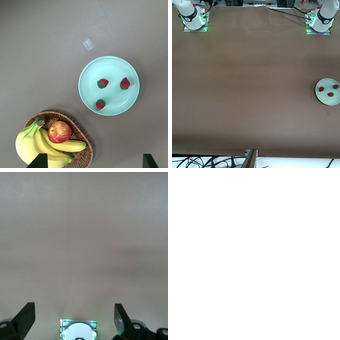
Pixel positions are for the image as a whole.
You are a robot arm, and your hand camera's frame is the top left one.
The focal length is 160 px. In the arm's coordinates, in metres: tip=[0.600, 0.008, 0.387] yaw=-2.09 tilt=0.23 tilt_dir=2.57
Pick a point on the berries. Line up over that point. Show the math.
Berries: at (101, 104)
Where the gripper would land: (103, 78)
Offset right in the image ≈ -0.011 m
Offset up in the image ≈ -0.082 m
Image right, in the arm's axes = (cos(yaw), sin(yaw)) = (cos(-2.09), sin(-2.09)) = (-0.496, -0.868)
Image up, in the arm's axes = (-sin(yaw), cos(yaw)) = (0.868, -0.496)
Move = offset right · image right + offset up · image up = -0.011 · (-0.496, -0.868) + (-0.082) · (0.868, -0.496) = (-0.066, 0.050) m
Target = tip + move = (0.600, 0.008) + (-0.066, 0.050) = (0.534, 0.058) m
Distance to move = √((-0.066)² + 0.050²) = 0.083 m
Lined up before the move (within 0.02 m)? 0.083 ≥ 0.02, so no
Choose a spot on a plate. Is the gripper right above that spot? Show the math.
Plate: at (111, 67)
Where the gripper would land: (103, 78)
Offset right in the image ≈ 0.024 m
Offset up in the image ≈ 0.034 m
Image right, in the arm's axes = (cos(yaw), sin(yaw)) = (cos(-2.09), sin(-2.09)) = (-0.496, -0.868)
Image up, in the arm's axes = (-sin(yaw), cos(yaw)) = (0.868, -0.496)
Move = offset right · image right + offset up · image up = 0.024 · (-0.496, -0.868) + 0.034 · (0.868, -0.496) = (0.018, -0.038) m
Target = tip + move = (0.600, 0.008) + (0.018, -0.038) = (0.618, -0.030) m
Distance to move = √(0.018² + (-0.038)²) = 0.042 m
Lined up (within 0.02 m)? 0.042 ≥ 0.02, so no
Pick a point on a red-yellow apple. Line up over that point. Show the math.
Red-yellow apple: at (59, 132)
Where the gripper would land: (103, 78)
Offset right in the image ≈ -0.145 m
Offset up in the image ≈ -0.159 m
Image right, in the arm's axes = (cos(yaw), sin(yaw)) = (cos(-2.09), sin(-2.09)) = (-0.496, -0.868)
Image up, in the arm's axes = (-sin(yaw), cos(yaw)) = (0.868, -0.496)
Move = offset right · image right + offset up · image up = -0.145 · (-0.496, -0.868) + (-0.159) · (0.868, -0.496) = (-0.066, 0.205) m
Target = tip + move = (0.600, 0.008) + (-0.066, 0.205) = (0.534, 0.213) m
Distance to move = √((-0.066)² + 0.205²) = 0.215 m
Lined up before the move (within 0.02 m)? 0.215 ≥ 0.02, so no
